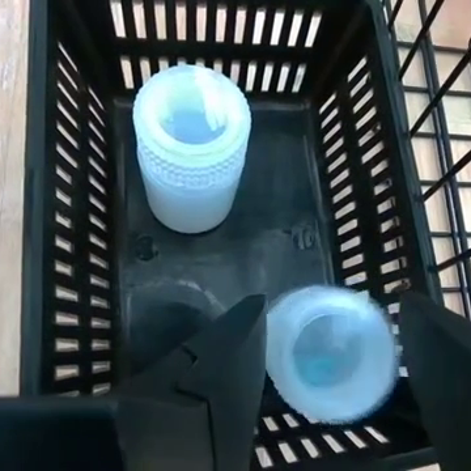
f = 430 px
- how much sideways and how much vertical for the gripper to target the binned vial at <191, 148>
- left: 0.04 m, then up: 0.04 m
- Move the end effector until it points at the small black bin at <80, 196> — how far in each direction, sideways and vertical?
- left: 0.08 m, then up: 0.02 m
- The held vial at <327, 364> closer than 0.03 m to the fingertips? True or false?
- true
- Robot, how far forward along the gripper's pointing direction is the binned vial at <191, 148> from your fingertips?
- 0.02 m
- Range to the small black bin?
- 0.13 m
